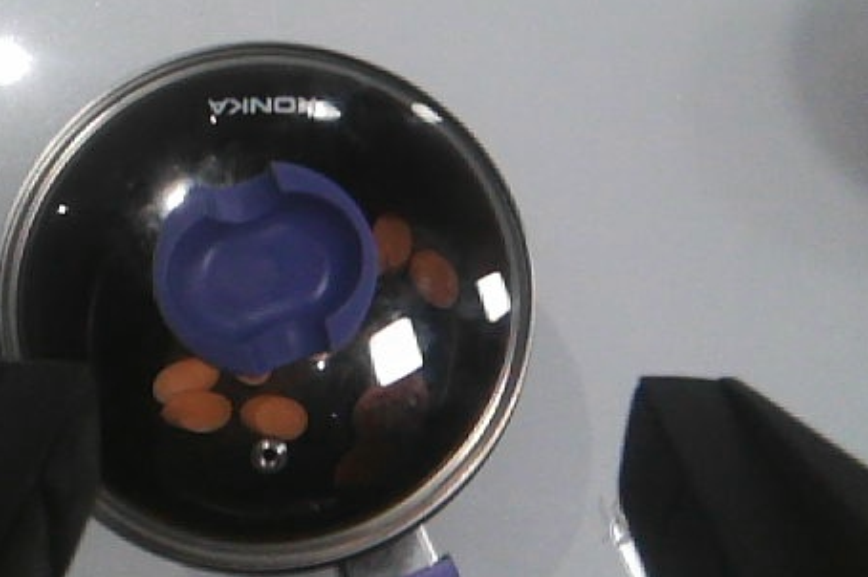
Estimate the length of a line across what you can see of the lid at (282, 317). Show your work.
Physical size ≈ 17.0 cm
Edges: (136, 81), (412, 526)
Size in pixels = √((412 − 136)² + (526 − 81)²) = 524 px
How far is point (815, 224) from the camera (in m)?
0.41
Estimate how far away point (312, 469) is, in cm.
28.6
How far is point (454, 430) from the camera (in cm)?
29.2
